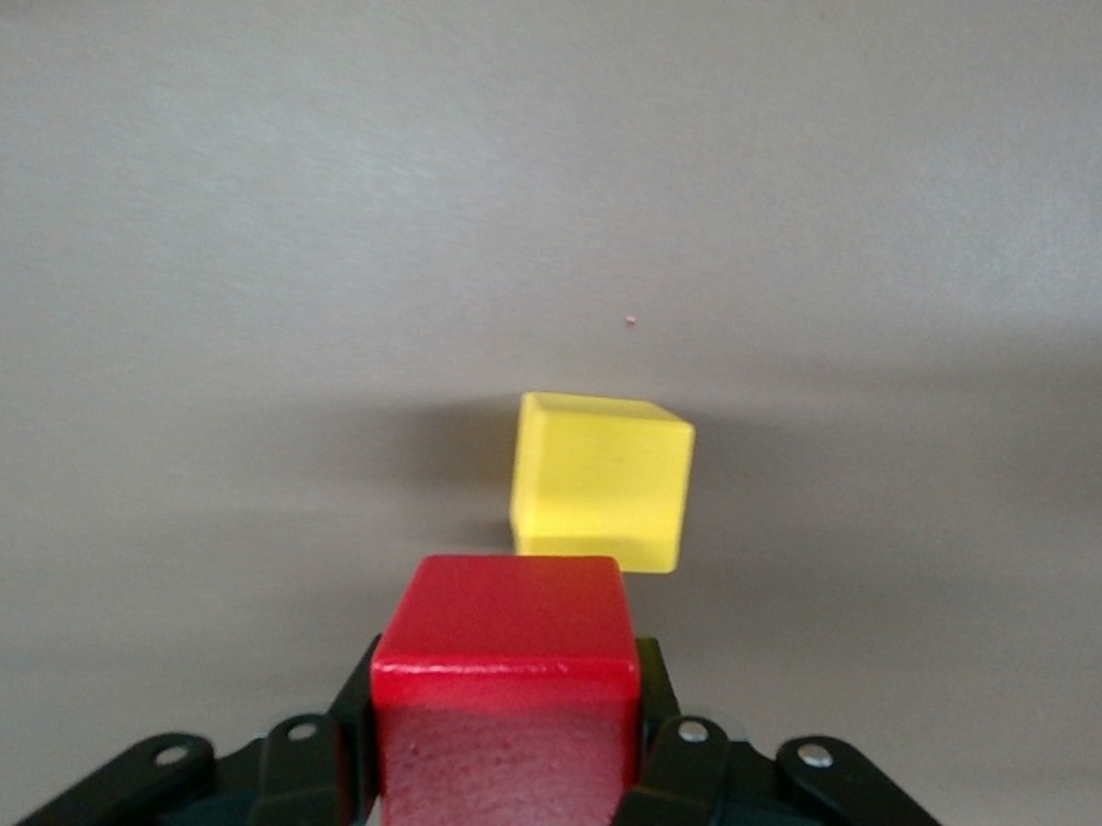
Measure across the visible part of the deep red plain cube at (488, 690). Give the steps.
True size: about 4.9 cm
Edges: (372, 690), (639, 690)
Apparent size = 639 - 372 = 267 px
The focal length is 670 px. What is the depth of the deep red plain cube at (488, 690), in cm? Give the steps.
Depth = focal length * true size / apparent size = 670 * 4.9 / 267 = 12.3 cm
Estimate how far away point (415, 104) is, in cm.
21.3
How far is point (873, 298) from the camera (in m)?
0.243
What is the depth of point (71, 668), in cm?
23.2
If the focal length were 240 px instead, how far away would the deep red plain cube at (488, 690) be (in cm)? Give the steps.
Depth = focal length * true size / apparent size = 240 * 4.9 / 267 = 4.4 cm
